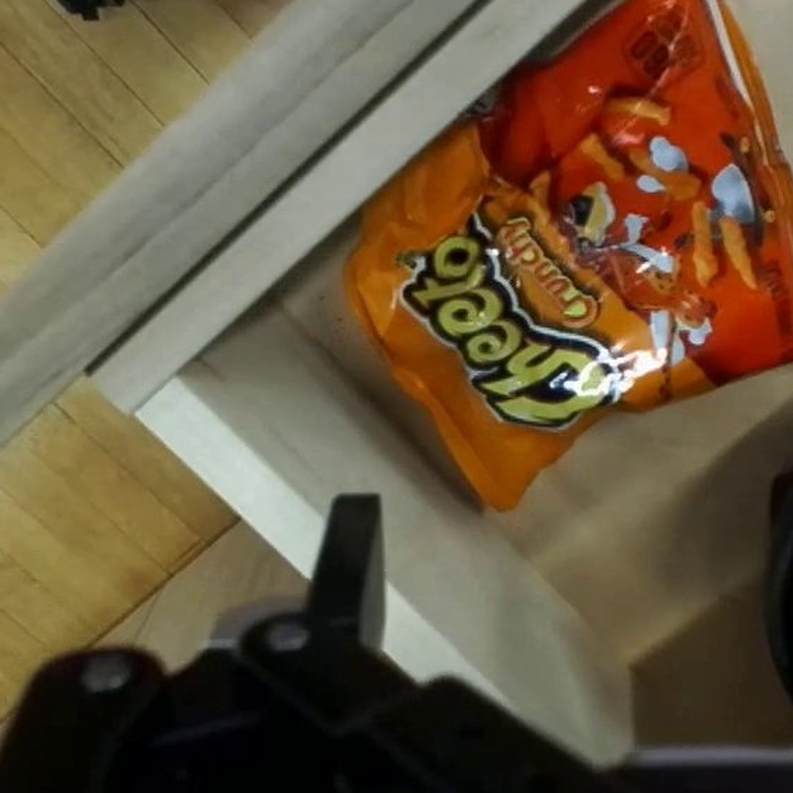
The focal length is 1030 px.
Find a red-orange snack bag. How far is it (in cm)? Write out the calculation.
Pixel: (585, 281)
Opposite edges: (367, 328), (776, 140)
Span in the image = √((776 - 367)² + (328 - 140)²) = 450 px
Physical span ≈ 11.0 cm
Distance = focal length · physical span / span in the image = 1030 · 11.0 / 450 = 25.2 cm
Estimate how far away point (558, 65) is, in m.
0.243
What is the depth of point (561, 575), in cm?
32.4
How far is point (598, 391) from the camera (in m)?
0.263
